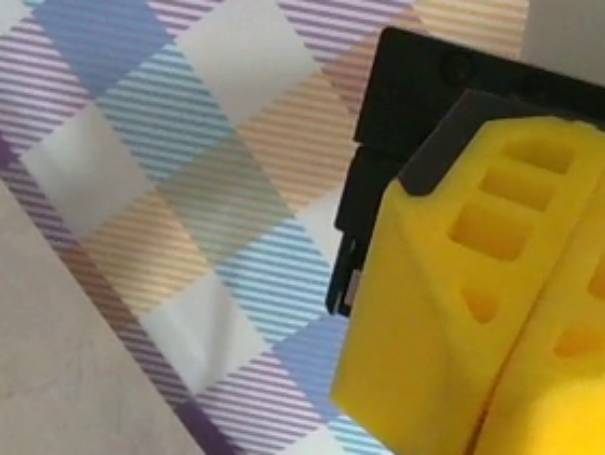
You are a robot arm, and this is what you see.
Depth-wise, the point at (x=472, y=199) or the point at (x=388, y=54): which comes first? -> point at (x=472, y=199)
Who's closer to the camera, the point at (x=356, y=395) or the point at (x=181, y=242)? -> point at (x=356, y=395)
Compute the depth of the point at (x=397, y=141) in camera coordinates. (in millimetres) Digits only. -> 167
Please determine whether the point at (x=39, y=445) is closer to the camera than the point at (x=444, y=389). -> No.
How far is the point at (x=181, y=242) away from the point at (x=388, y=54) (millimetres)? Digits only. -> 604
